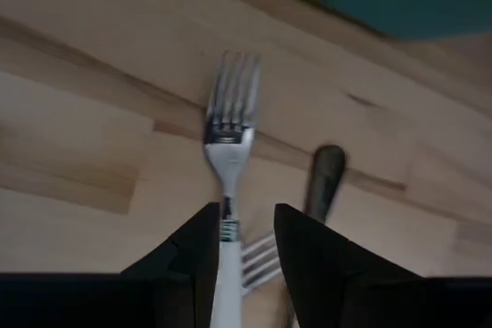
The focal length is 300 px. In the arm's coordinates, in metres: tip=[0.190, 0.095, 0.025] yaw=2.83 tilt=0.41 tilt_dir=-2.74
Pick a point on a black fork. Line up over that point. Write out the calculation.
Black fork: pixel (327, 173)
Where the gripper would land: (221, 199)
Error right in the image ≈ 0.061 m
Error up in the image ≈ 0.011 m
Image right, in the arm's axes = (cos(yaw), sin(yaw)) = (cos(2.83), sin(2.83)) = (-0.952, 0.307)
Image up, in the arm's axes = (-sin(yaw), cos(yaw)) = (-0.307, -0.952)
Move = error right · image right + error up · image up = 0.061 · (-0.952, 0.307) + 0.011 · (-0.307, -0.952) = (-0.061, 0.008) m
Goal = tip + move = (0.190, 0.095) + (-0.061, 0.008) = (0.129, 0.103) m
Length of the move = √((-0.061)² + 0.008²) = 0.062 m
Lined up before the move (within 0.02 m)? 0.062 ≥ 0.02, so no
